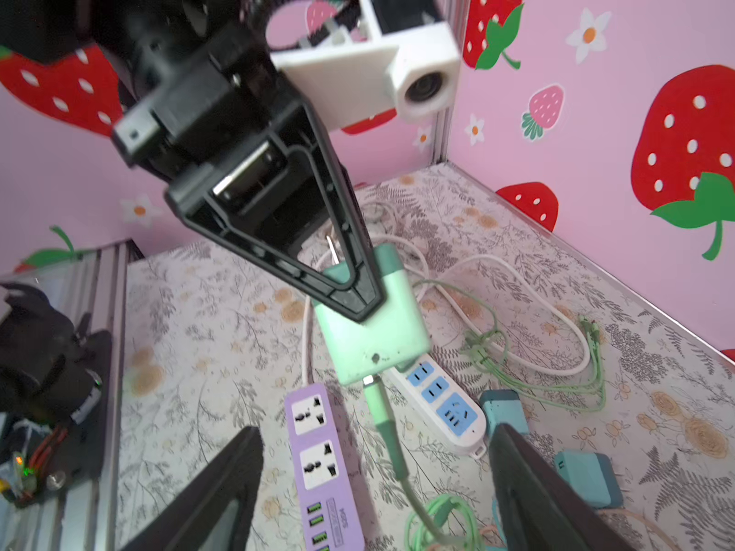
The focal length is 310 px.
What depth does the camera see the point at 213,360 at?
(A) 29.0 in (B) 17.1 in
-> B
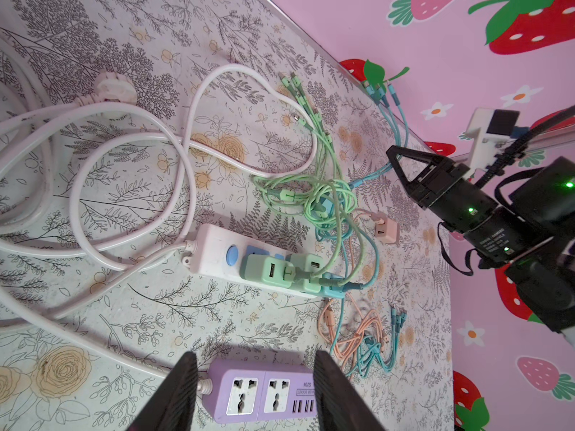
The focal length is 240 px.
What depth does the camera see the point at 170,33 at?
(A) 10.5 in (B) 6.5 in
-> A
